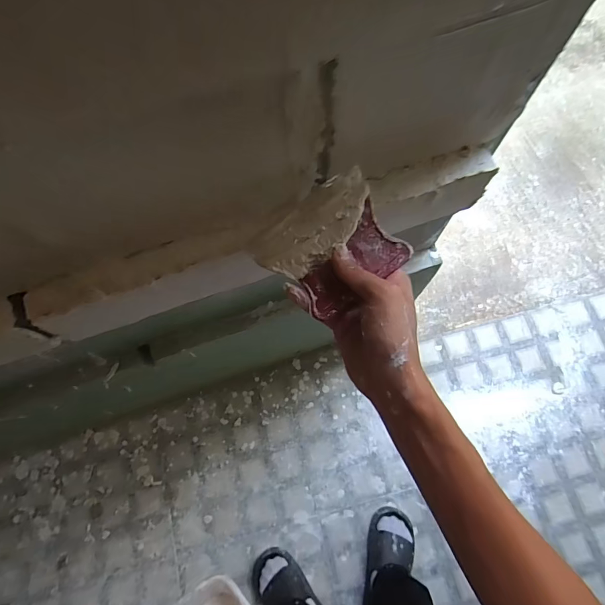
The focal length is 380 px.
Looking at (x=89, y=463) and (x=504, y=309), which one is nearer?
(x=89, y=463)

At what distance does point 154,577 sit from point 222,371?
567 millimetres

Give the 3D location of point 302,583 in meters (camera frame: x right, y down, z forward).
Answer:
(-0.001, 0.737, 1.001)

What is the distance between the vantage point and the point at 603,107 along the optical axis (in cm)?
140.2

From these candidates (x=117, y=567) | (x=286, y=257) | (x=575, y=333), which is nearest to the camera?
(x=286, y=257)

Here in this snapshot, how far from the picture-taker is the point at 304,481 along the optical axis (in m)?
1.112

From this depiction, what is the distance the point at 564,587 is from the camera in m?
0.259

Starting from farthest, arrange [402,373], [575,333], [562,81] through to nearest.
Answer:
[562,81] → [575,333] → [402,373]

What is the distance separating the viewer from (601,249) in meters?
1.273

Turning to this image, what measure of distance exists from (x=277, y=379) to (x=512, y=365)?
0.732 m

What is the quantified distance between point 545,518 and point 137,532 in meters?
1.138

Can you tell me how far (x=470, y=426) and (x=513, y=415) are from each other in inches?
5.44

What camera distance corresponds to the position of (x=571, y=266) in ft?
4.173

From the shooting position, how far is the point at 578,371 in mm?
1174

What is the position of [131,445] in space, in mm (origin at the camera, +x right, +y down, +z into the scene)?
(-511, 425, 1139)

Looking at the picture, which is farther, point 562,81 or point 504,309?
point 562,81

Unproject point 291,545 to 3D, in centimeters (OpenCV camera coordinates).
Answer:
(-3.1, 67.3, 105.8)

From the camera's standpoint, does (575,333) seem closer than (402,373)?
No

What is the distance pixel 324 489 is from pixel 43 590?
0.792m

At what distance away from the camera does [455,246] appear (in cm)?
130.0

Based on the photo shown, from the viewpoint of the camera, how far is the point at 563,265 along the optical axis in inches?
50.16

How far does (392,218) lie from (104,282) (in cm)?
31.4

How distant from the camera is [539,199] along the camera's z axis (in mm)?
1330
